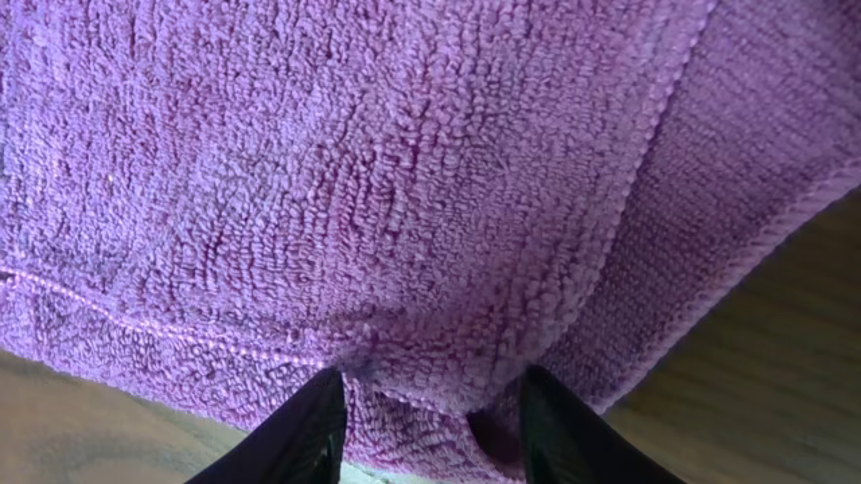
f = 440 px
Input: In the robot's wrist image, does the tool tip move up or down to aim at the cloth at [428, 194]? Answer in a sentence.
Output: Per the wrist feed, pointing the jaws at the cloth needs a move up.
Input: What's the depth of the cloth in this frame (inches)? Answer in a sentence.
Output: From the viewpoint of this photo, the cloth is 4 inches away.
